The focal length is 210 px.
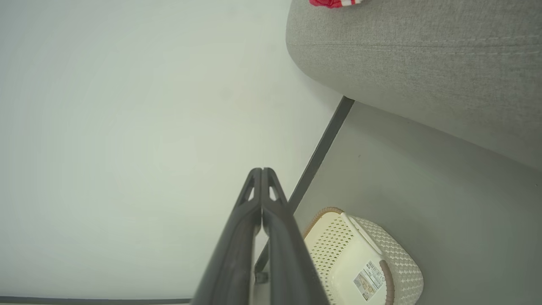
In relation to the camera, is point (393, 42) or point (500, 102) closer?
point (500, 102)

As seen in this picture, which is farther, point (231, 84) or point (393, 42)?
point (231, 84)

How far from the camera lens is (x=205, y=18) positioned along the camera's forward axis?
44.7 centimetres

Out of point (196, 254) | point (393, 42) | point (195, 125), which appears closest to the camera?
point (393, 42)

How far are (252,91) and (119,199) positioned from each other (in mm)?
510

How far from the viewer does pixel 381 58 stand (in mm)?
208

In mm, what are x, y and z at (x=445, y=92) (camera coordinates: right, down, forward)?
(146, -65, 172)

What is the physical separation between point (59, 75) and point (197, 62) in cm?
29.5

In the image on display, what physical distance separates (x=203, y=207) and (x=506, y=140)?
0.720 metres

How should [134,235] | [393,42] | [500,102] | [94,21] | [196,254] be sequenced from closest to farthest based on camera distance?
1. [500,102]
2. [393,42]
3. [94,21]
4. [134,235]
5. [196,254]

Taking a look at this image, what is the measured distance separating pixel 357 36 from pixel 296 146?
0.474 m

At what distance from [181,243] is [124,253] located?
0.196 meters

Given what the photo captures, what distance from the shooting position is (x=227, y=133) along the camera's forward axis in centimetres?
60.5

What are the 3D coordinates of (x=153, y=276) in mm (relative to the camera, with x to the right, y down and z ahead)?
(-483, 432, 829)

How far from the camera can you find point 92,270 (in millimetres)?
727

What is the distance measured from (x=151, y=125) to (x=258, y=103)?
0.288 meters

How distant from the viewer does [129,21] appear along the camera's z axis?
41.4 cm

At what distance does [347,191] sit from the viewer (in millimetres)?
631

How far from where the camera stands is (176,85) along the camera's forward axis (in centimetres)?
50.3

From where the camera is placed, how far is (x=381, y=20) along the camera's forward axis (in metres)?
0.190

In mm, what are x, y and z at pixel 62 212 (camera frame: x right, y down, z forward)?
(-612, 124, 580)

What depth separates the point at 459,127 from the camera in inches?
8.50

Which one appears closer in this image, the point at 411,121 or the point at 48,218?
the point at 411,121
